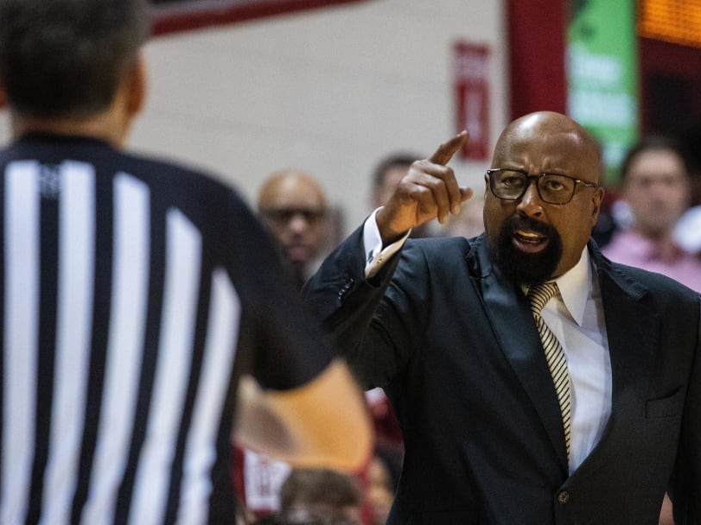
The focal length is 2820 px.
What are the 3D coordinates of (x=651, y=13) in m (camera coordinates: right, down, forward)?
(2.32, -1.92, 21.70)

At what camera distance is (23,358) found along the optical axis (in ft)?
12.5

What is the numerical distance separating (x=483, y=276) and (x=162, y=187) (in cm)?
287

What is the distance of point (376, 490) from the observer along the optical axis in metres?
11.5

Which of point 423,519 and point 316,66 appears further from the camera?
point 316,66

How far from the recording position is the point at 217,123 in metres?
16.0

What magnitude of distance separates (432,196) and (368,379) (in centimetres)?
66

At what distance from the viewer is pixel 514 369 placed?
643 cm

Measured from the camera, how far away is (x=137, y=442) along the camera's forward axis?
3.85m

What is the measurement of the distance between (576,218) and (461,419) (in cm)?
60

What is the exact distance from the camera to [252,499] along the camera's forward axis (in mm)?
10320

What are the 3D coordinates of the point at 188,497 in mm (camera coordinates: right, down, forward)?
(-226, 330, 3957)

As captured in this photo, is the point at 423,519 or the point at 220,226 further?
the point at 423,519

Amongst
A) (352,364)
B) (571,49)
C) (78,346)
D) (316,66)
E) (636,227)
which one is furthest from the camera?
(571,49)

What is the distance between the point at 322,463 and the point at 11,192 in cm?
72

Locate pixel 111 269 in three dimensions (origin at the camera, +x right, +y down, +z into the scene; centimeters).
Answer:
(-33, 1, 387)

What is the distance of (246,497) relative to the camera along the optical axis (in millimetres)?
10336

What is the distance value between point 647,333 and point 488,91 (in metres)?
12.7

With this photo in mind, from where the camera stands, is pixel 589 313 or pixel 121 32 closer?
pixel 121 32

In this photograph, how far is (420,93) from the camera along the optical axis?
18.4 m

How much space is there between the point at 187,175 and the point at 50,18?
0.33 meters

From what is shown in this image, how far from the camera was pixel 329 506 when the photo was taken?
982 cm

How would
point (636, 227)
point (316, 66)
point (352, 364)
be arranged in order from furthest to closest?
point (316, 66) > point (636, 227) > point (352, 364)
